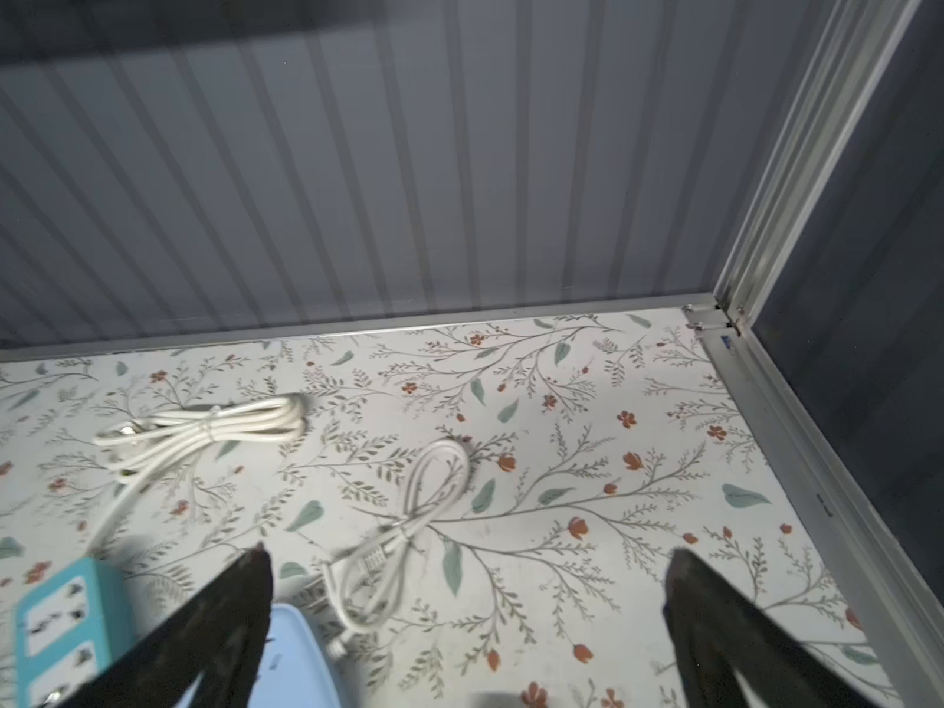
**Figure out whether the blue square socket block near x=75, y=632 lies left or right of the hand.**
left

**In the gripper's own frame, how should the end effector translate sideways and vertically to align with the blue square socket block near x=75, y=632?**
left: 10.2 in / down: 7.5 in

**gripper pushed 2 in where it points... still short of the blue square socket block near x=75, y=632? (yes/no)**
yes

